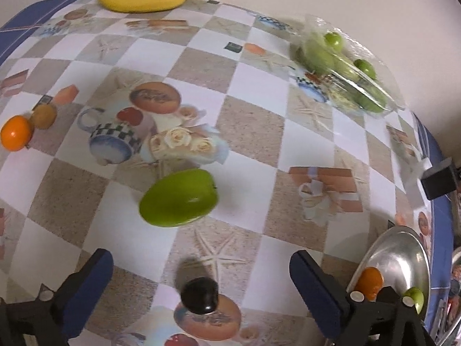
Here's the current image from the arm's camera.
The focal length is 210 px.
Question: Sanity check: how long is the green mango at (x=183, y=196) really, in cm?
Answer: 5.4

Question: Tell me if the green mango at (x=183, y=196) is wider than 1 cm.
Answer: yes

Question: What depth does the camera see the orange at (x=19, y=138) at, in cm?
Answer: 14.6

